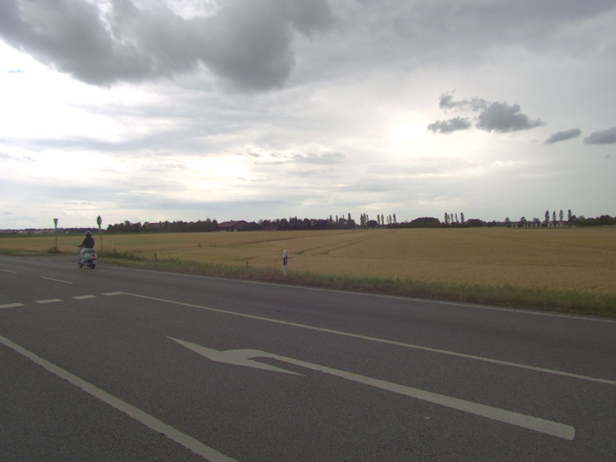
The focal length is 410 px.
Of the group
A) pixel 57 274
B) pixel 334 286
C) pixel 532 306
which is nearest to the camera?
pixel 532 306

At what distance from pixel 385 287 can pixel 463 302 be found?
222cm

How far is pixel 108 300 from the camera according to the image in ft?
30.9

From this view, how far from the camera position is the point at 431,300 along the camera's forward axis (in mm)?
9535

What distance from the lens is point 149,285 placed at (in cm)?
1239

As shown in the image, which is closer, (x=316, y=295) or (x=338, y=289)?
(x=316, y=295)

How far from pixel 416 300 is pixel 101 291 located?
8.29m

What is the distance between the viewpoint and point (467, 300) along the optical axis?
30.6 feet

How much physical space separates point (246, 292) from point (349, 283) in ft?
9.80

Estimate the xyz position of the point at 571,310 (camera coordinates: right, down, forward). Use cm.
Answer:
(506, 149, 815)

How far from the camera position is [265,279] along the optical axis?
44.0 ft

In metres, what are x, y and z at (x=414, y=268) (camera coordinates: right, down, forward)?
(4.68, 1.63, 18.49)

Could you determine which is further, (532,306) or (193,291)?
(193,291)

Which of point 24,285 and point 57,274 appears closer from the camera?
point 24,285

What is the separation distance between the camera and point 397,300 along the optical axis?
9474mm

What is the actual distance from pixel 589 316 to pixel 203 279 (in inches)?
426

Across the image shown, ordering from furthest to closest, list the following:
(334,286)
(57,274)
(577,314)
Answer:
(57,274)
(334,286)
(577,314)

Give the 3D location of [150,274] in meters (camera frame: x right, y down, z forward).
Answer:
(-6.33, 1.69, 16.27)

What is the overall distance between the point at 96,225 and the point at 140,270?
10209 mm

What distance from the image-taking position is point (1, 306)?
27.7 ft

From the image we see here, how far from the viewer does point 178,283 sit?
13087 mm

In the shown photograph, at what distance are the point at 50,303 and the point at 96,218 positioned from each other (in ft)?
64.1

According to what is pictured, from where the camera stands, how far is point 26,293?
1060 centimetres
